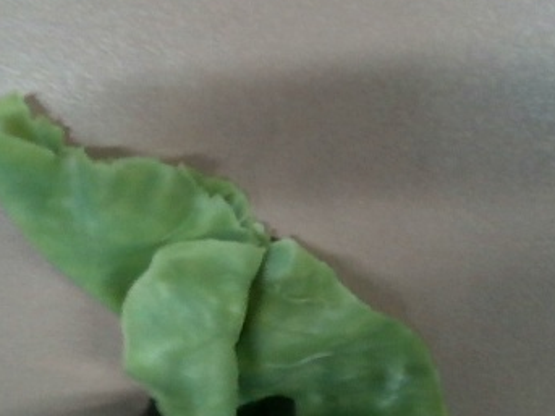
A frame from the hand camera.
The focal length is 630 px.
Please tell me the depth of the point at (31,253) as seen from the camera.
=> Roughly 0.141 m
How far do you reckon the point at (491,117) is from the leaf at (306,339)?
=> Roughly 0.065 m
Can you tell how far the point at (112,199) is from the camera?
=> Roughly 0.130 m
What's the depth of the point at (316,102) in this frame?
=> Roughly 0.141 m
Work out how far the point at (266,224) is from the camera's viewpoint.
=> Roughly 0.141 m
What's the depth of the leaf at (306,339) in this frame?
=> Roughly 0.136 m
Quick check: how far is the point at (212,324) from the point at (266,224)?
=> Roughly 0.027 m
